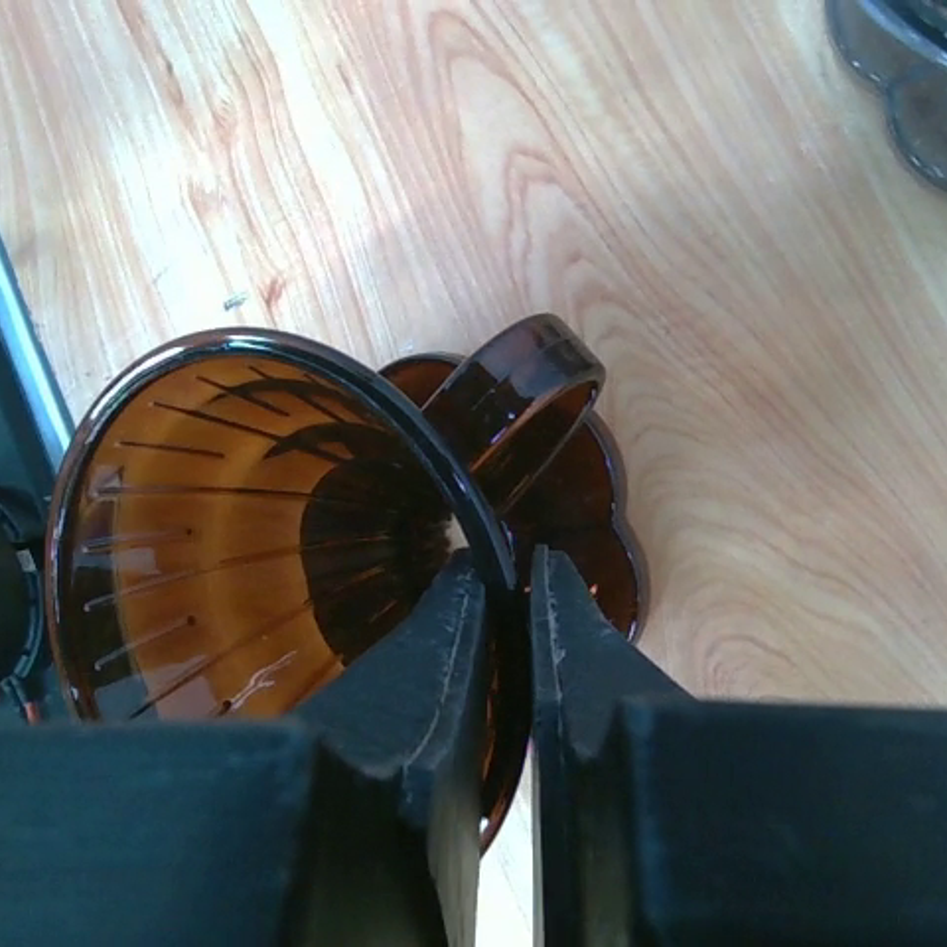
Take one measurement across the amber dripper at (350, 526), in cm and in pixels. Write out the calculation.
Real size ≈ 12.5 cm
Edges: (73, 443), (641, 615)
Apparent size = √((641 − 73)² + (615 − 443)²) = 593 px
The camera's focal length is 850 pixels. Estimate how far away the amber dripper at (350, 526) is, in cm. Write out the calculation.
Depth = focal length × real size / apparent size = 850 × 12.5 / 593 = 17.9 cm
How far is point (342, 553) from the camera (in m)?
0.191
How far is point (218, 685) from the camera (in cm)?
17.4
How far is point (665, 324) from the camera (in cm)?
19.9
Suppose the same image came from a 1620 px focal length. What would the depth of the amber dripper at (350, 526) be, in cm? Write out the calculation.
Depth = focal length × real size / apparent size = 1620 × 12.5 / 593 = 34.1 cm
